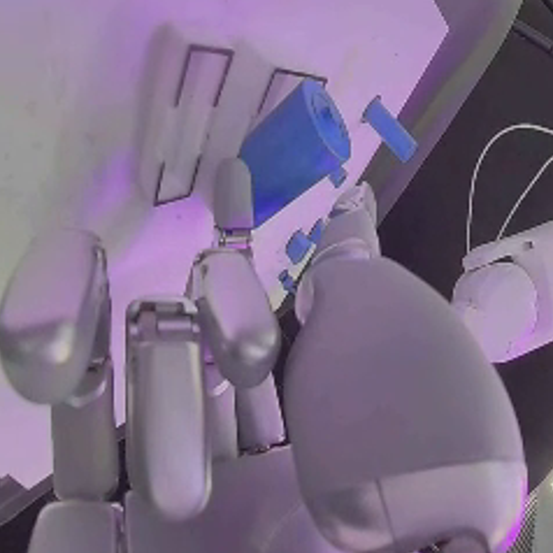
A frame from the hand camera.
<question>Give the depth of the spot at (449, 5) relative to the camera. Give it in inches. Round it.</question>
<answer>8 in</answer>
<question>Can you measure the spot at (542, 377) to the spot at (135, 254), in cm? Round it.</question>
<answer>113 cm</answer>
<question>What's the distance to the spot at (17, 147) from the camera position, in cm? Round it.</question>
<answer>7 cm</answer>
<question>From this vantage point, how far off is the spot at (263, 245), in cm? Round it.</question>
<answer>26 cm</answer>
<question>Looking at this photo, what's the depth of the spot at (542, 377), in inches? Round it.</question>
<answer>30 in</answer>
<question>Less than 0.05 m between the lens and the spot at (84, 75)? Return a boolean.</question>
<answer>False</answer>
